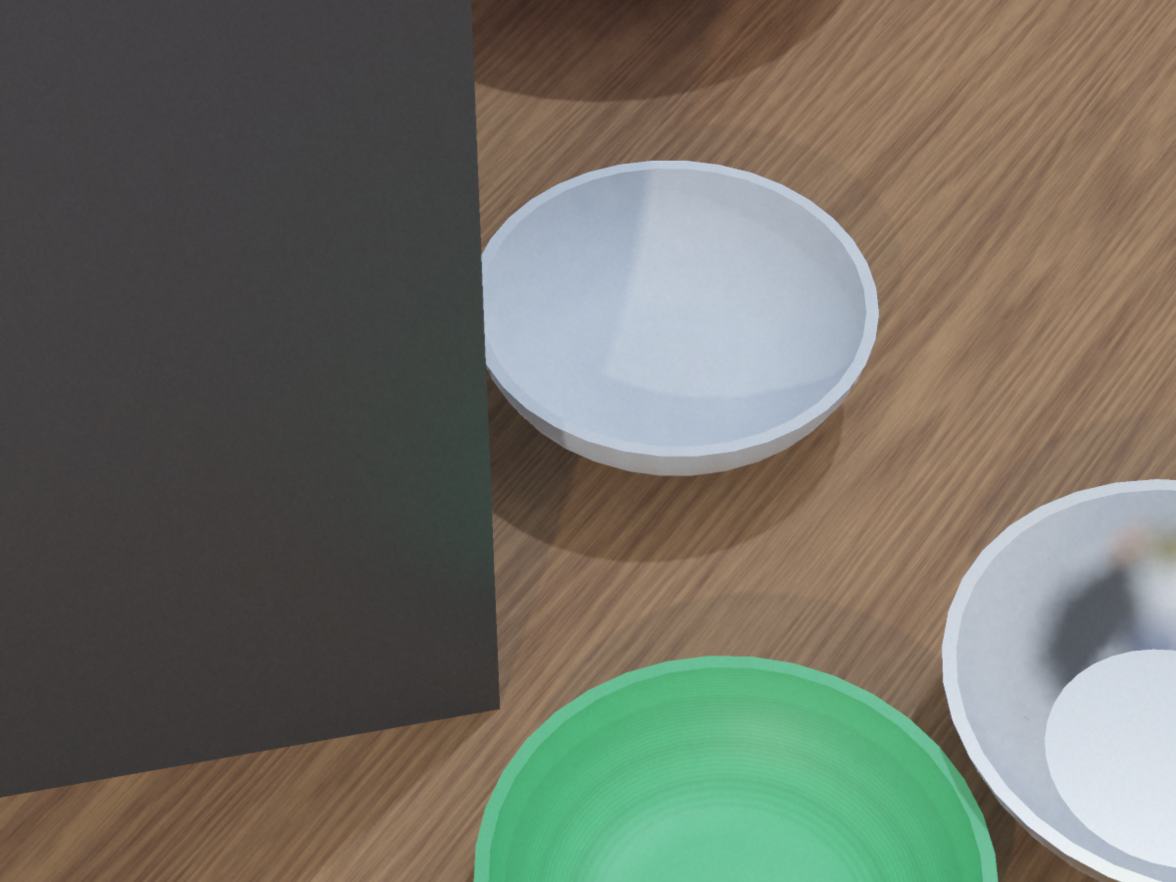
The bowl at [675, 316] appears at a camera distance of 634 mm.
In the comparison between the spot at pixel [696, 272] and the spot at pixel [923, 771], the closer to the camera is the spot at pixel [923, 771].
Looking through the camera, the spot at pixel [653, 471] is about 580 mm away.
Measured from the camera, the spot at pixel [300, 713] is 544 mm away.
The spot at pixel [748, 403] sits 614 mm from the camera.
